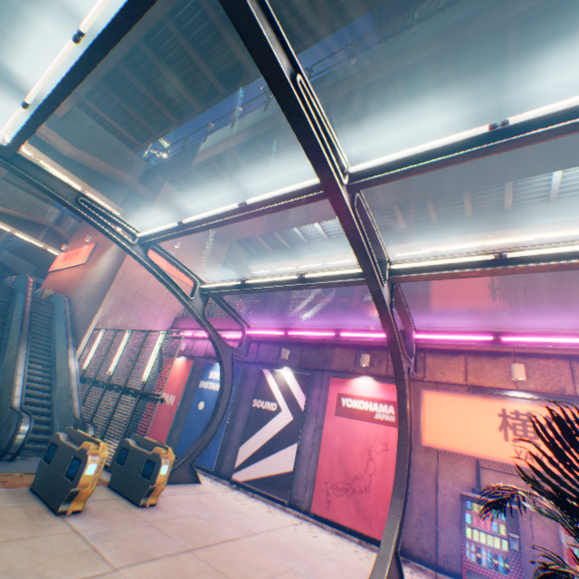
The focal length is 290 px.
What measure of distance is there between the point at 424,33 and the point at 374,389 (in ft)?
44.4

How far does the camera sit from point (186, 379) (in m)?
15.2

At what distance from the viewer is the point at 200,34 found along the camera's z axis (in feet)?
37.7

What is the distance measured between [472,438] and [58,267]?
1085 inches

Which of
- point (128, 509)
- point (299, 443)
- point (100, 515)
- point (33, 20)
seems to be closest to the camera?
point (100, 515)

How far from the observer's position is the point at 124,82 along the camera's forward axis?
13797mm

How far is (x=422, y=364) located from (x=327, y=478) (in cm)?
487

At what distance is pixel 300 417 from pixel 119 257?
1378 cm

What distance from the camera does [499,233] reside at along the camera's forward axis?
15305 millimetres

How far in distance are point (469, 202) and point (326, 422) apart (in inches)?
531

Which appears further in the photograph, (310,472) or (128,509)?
(310,472)

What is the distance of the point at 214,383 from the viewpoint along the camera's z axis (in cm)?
1407

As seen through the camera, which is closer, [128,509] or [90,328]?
[128,509]

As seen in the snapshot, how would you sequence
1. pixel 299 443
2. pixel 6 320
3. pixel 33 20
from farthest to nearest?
pixel 6 320, pixel 33 20, pixel 299 443

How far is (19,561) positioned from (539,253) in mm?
10081

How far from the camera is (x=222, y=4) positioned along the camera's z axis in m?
3.23

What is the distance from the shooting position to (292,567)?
237 inches

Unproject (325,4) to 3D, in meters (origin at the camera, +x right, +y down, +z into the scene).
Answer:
(1.23, -9.81, 9.98)

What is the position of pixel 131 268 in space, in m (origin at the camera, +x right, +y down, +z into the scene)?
(-9.07, -1.22, 16.62)

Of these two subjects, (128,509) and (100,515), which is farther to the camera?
(128,509)

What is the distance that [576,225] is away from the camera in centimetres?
1378

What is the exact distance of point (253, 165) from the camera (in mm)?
16969

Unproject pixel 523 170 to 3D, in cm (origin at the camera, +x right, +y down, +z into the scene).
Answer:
(959, -488, 1188)
